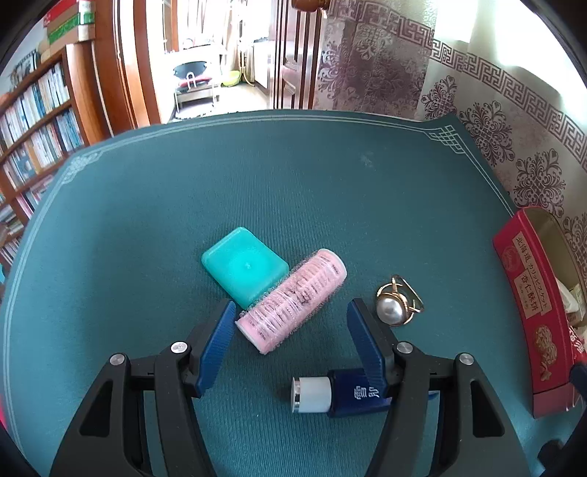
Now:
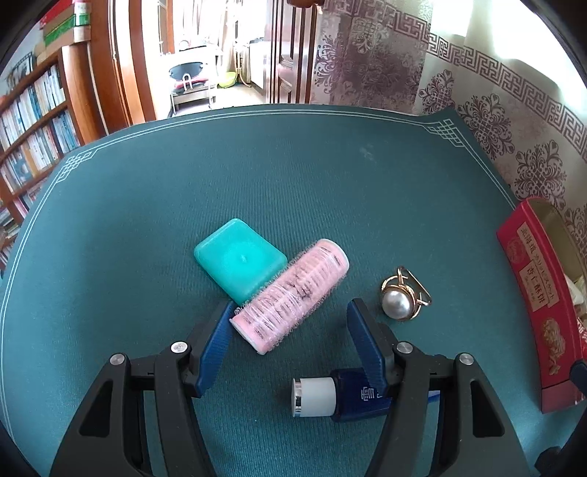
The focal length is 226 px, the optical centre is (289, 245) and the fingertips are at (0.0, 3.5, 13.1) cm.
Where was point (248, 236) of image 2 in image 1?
[252, 244]
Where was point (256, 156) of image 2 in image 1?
[259, 163]
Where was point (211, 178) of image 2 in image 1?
[216, 184]
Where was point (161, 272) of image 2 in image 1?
[169, 276]
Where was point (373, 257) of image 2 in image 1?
[370, 265]
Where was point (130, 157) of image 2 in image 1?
[135, 161]
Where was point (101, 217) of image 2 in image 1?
[107, 222]
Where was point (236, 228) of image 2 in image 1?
[241, 236]
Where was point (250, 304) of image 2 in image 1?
[254, 308]
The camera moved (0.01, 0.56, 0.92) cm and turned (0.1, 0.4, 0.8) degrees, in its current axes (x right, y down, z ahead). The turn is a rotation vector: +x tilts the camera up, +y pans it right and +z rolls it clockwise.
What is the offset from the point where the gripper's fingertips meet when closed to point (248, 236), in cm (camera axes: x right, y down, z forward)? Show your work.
In image 1: (252, 244)
Lens distortion: small
Corrected for the turn = (252, 244) rotated by (-0.1, -0.4, -0.8) degrees = (250, 245)
Disparity in y = 245 − 236 = 9 px, too small to triangulate
Depth by eye ≈ 13.6 cm
Right of the camera = (x − centre x) × depth ÷ focal length = (248 − 289) × 13.6 ÷ 226 = -2.5 cm
Down from the camera = (y − centre y) × depth ÷ focal length = (236 − 245) × 13.6 ÷ 226 = -0.5 cm
From the fingertips = (right, down, depth) − fingertips = (-2.5, -0.5, 13.6) − (0.0, 3.5, 13.1) = (-2.5, -4.0, 0.5) cm
Is that point where the fingertips would close? no
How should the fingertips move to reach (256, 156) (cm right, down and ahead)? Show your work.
In image 1: (259, 163)
Lens distortion: small
Corrected for the turn = (259, 163) rotated by (-0.1, -0.4, -0.8) degrees = (256, 164)
Disparity in y = 164 − 156 = 8 px, too small to triangulate
Depth by eye ≈ 21.2 cm
Right of the camera ≈ -3.4 cm
Down from the camera ≈ -8.9 cm
From the fingertips = (right, down, depth) − fingertips = (-3.4, -8.9, 21.2) − (0.0, 3.5, 13.1) = (-3.4, -12.4, 8.1) cm
Is that point where the fingertips would close? no
